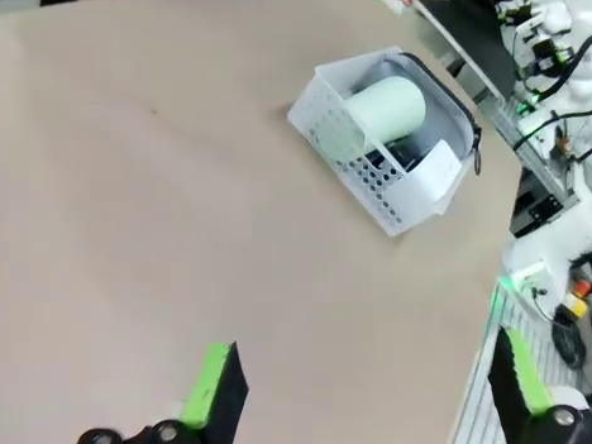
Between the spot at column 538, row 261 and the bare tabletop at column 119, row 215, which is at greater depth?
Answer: spot at column 538, row 261
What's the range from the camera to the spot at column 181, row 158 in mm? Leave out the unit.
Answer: 402
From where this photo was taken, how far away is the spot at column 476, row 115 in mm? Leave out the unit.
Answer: 1016
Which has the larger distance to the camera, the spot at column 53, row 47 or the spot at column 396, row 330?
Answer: spot at column 396, row 330
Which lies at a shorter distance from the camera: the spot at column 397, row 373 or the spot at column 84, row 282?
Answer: spot at column 84, row 282
